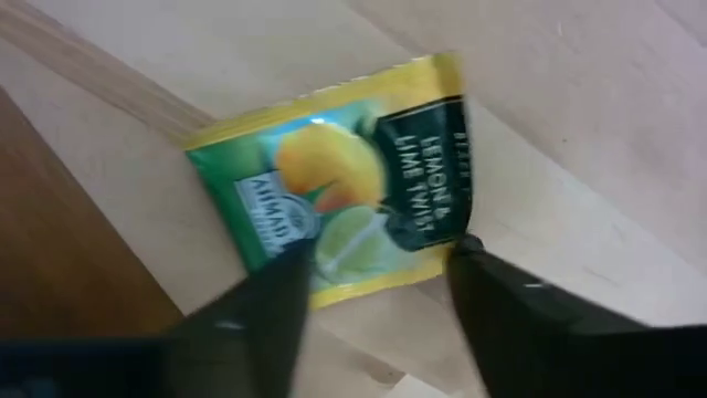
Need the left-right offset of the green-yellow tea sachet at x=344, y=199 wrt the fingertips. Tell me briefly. Something like 0.012 meters left.
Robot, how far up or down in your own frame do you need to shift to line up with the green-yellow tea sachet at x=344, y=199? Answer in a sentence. That's 0.021 meters up, gripper frame.
